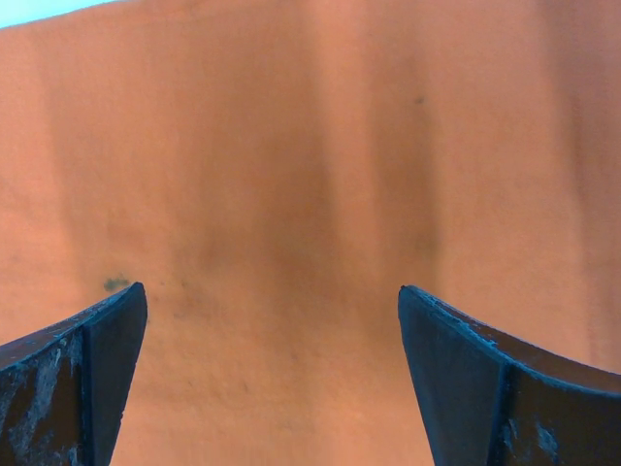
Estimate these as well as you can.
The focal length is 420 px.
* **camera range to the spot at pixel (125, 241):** 17.3 centimetres
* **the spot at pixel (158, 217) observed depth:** 17.0 centimetres
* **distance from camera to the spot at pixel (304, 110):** 15.9 centimetres
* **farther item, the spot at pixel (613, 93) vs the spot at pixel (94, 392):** The spot at pixel (613, 93)
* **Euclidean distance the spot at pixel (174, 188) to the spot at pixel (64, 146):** 5.2 centimetres
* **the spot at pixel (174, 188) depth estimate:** 16.8 centimetres
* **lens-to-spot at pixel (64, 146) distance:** 17.0 centimetres
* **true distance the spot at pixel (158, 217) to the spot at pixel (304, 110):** 7.4 centimetres
